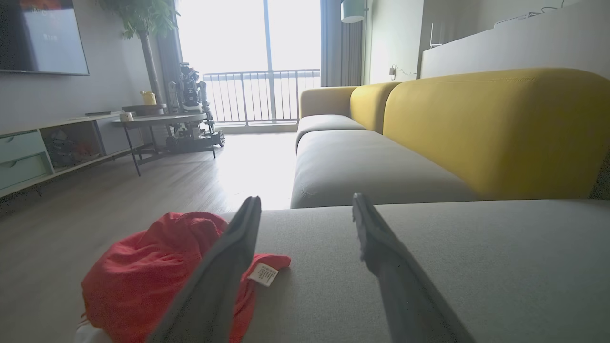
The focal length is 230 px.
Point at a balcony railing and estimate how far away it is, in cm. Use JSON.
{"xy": [262, 90], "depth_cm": 396.9}
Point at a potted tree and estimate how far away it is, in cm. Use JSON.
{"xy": [143, 28], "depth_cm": 272.9}
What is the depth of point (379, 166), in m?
0.83
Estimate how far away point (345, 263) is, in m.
0.35
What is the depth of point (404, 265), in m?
0.07
